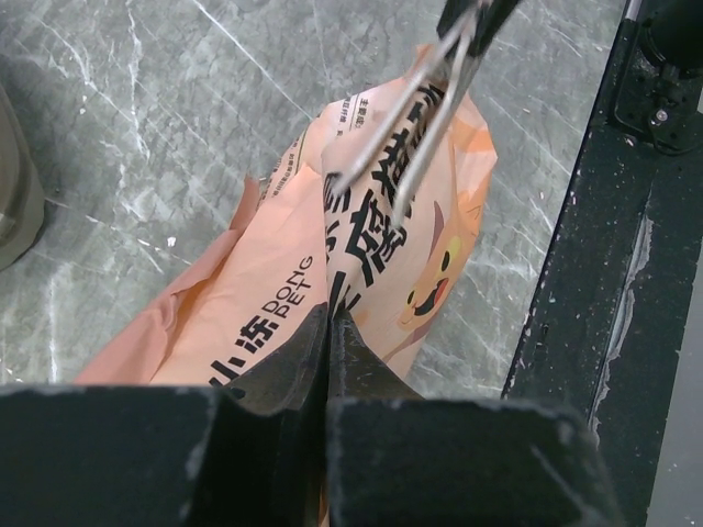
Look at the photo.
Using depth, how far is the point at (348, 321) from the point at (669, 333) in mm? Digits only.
312

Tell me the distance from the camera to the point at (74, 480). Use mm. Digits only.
30

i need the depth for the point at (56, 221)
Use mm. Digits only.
293

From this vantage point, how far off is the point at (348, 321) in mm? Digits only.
129

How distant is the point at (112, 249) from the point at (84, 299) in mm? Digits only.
37

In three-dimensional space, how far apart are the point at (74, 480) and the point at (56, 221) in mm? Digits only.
323

